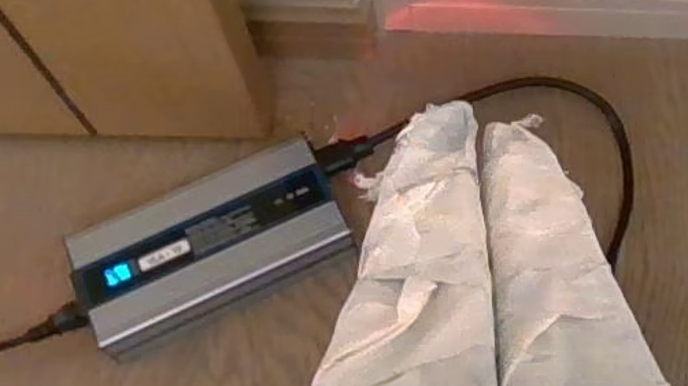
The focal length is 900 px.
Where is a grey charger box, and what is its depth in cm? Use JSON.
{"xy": [214, 242], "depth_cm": 74.9}
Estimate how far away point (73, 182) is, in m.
0.844
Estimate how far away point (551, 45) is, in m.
0.864
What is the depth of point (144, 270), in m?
0.742
